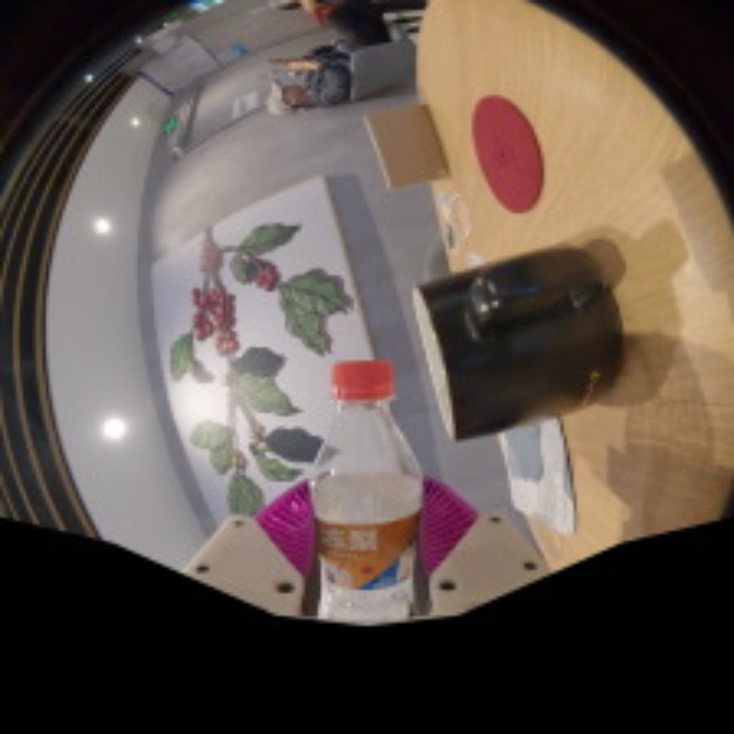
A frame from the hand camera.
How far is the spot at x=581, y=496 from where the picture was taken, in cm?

About 17.1 cm.

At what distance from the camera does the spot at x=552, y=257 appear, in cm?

About 10.2 cm from the camera.

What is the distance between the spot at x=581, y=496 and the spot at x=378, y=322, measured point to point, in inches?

Looks like 43.9 in.

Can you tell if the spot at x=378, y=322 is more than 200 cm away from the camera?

No

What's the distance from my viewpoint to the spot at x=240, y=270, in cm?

I'd estimate 127.1 cm.

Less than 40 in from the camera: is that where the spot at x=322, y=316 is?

No

